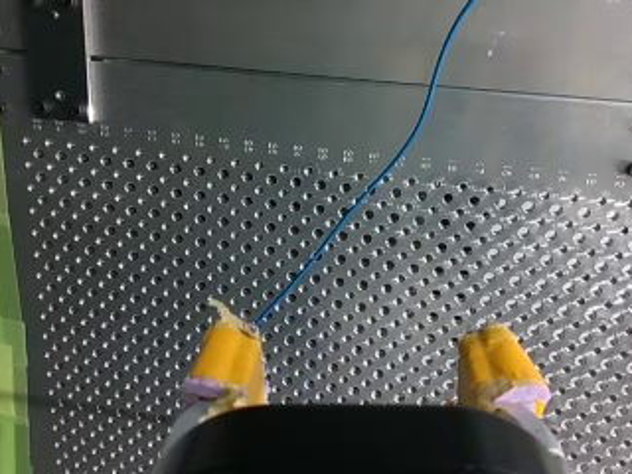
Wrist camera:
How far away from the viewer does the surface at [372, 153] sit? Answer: 45.3 cm
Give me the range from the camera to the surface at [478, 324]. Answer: 47.1 cm
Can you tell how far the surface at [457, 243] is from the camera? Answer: 45.9 cm
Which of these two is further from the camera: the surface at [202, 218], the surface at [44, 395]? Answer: the surface at [44, 395]
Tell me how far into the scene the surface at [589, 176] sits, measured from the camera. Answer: 42.3 cm
